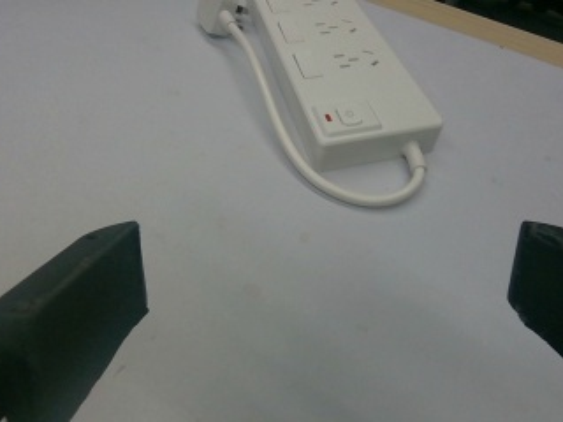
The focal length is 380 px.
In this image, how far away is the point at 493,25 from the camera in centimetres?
40.9

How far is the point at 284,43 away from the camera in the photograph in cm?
28.6

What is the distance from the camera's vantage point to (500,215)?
232 mm

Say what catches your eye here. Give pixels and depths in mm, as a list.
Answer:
- power strip (340,80): 261 mm

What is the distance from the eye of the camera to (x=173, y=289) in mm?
195

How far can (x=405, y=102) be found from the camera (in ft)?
0.82

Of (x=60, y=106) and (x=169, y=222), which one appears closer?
(x=169, y=222)

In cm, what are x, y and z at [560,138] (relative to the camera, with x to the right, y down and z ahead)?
(20.5, -5.4, 27.5)

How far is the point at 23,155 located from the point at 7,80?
0.279 ft

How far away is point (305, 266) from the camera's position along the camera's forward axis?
206 mm

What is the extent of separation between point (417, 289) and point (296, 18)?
0.23 m

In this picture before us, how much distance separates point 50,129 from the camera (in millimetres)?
257

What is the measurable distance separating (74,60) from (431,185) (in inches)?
11.18

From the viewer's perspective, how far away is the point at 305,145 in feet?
0.82

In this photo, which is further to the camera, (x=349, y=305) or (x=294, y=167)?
(x=294, y=167)

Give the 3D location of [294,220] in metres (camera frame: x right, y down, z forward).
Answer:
(0.008, 0.006, 0.223)

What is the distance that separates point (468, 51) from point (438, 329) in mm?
263

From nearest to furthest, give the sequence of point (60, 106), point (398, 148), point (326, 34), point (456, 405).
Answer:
point (456, 405)
point (398, 148)
point (60, 106)
point (326, 34)
